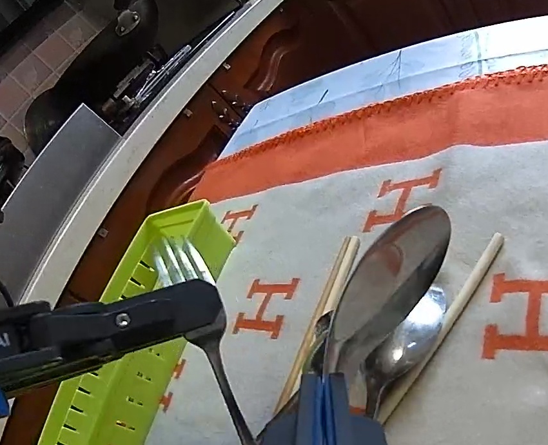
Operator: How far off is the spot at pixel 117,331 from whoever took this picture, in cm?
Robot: 11.9 centimetres.
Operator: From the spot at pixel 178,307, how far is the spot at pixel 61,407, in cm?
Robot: 27.7 centimetres.
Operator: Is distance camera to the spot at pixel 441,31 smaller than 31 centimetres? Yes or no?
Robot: No.
